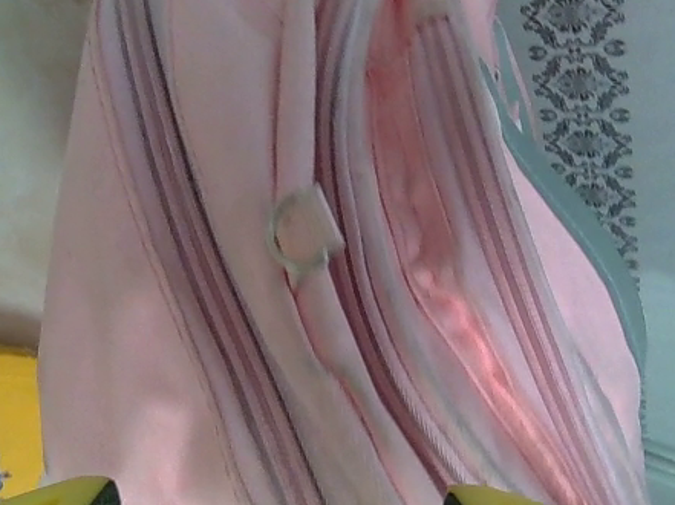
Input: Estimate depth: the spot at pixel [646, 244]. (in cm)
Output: It's about 59.0 centimeters away.
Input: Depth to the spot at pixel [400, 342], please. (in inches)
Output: I'd say 4.9 inches.
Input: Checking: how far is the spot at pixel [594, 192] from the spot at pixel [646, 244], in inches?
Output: Straight line: 2.9 inches.
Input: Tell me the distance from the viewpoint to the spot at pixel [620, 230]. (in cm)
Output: The depth is 59.3 centimeters.
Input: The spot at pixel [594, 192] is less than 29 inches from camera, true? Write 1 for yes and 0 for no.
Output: 1
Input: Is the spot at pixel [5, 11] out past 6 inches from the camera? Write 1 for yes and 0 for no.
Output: 1
